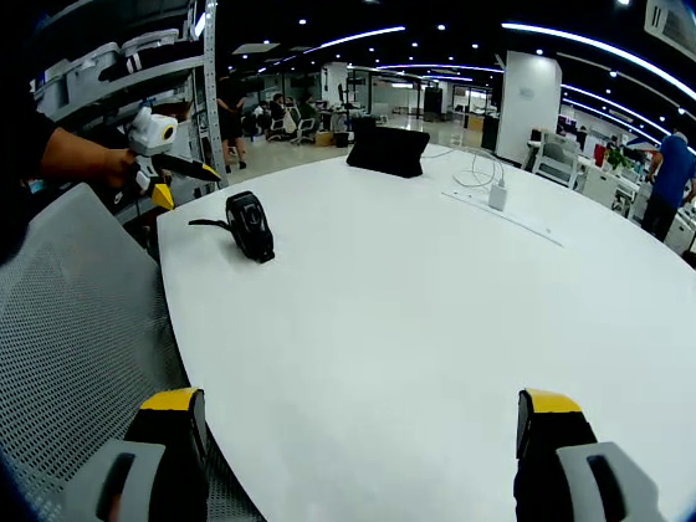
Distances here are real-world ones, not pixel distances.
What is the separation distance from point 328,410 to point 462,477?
4.77 inches

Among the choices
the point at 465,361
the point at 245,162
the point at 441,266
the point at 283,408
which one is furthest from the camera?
the point at 245,162

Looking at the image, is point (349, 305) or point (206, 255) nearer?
point (349, 305)

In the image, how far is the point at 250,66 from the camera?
494.3 centimetres

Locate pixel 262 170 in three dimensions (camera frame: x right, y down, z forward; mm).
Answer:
(-1241, -1320, 3559)

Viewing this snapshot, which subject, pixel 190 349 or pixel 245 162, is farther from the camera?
pixel 245 162

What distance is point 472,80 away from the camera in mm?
4663

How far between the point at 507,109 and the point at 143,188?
5869 millimetres

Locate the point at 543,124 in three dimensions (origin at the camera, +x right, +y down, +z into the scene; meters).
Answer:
(3.796, -2.719, 3.588)

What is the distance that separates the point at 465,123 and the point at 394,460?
257.95 inches

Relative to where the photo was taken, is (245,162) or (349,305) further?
(245,162)

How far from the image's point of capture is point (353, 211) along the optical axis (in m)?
0.488

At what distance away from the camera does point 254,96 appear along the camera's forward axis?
506.0 cm

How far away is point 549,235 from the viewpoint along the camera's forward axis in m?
0.422

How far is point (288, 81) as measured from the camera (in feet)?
17.371

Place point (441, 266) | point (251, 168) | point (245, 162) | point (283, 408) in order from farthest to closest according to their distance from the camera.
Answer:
1. point (245, 162)
2. point (251, 168)
3. point (441, 266)
4. point (283, 408)

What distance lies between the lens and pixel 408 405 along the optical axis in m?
0.188

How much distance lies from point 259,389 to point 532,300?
332 mm

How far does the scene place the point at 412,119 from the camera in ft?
17.192

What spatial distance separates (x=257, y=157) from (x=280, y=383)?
15.963ft

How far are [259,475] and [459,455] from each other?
0.151 m

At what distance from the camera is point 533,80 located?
3.277 meters

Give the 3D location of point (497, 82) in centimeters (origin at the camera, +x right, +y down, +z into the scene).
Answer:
(314.4, -384.4, 398.8)
